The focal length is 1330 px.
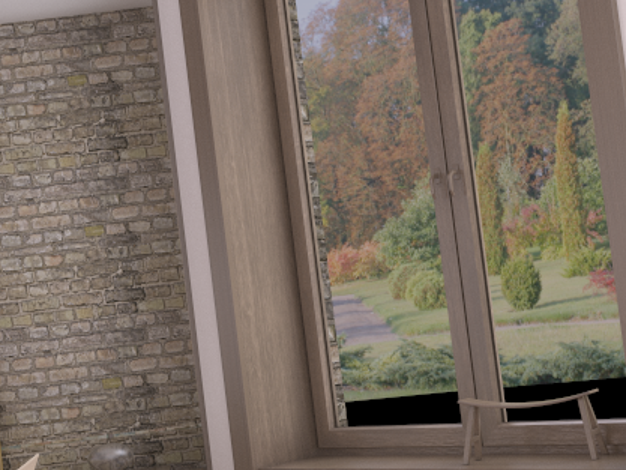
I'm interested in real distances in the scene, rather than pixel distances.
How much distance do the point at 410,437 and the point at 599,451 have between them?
851 mm

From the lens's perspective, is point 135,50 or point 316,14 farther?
point 135,50

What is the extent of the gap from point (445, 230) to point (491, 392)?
2.14ft

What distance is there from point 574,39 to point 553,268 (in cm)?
82

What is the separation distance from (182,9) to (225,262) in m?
1.11

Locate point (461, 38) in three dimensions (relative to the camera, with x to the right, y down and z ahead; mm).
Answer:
(564, -752, 5201)

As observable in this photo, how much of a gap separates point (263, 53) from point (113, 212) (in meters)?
3.03

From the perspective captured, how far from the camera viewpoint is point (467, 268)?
5.20 m

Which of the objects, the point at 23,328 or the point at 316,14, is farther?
the point at 23,328

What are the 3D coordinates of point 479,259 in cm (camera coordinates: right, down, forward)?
(63, 9, 518)

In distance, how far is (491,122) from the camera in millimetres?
5119

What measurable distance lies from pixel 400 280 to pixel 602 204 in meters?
0.98

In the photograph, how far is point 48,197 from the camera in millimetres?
8606

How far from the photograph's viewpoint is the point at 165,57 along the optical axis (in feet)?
19.2

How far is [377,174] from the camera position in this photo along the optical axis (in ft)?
18.1

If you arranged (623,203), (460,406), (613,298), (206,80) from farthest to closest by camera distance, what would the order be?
(206,80) → (460,406) → (613,298) → (623,203)

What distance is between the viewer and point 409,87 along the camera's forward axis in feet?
17.7

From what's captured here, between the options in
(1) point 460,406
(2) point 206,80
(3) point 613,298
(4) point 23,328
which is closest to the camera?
(3) point 613,298

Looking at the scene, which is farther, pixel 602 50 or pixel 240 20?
pixel 240 20

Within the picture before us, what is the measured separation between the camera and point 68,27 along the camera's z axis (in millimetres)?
8700

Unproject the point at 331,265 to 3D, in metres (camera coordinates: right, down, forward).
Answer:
(0.07, 0.13, 5.73)

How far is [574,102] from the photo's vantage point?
16.0 ft

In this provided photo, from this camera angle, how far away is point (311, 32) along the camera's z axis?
575cm
